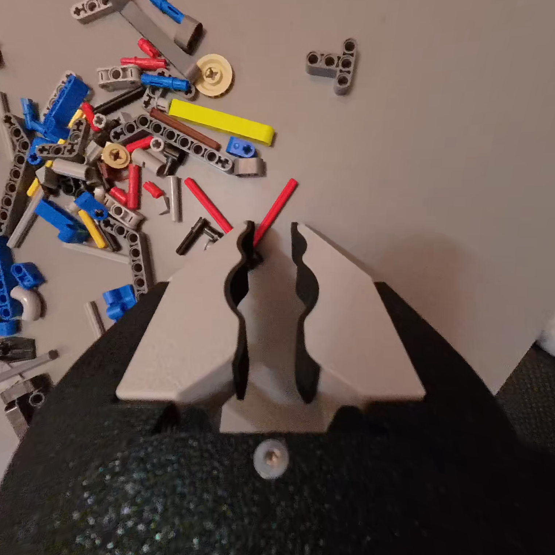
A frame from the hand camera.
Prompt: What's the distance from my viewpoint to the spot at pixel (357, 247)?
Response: 15.4 cm.

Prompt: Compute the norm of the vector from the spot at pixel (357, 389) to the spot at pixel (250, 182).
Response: 11.9 cm.

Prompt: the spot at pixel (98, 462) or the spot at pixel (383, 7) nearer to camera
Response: The spot at pixel (98, 462).

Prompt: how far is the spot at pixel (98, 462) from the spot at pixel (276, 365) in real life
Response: 11.7 cm.

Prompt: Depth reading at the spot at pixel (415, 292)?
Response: 15.5 cm.

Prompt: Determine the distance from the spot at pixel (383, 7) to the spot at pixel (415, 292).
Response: 14.3 cm.

